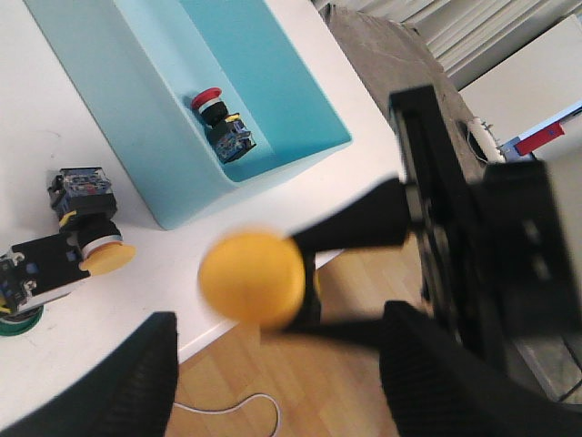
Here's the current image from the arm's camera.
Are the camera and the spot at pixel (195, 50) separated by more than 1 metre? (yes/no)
no
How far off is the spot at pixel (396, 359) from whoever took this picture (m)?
0.111 metres
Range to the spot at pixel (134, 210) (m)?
0.390 metres
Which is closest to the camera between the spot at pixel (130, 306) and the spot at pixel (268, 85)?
the spot at pixel (130, 306)
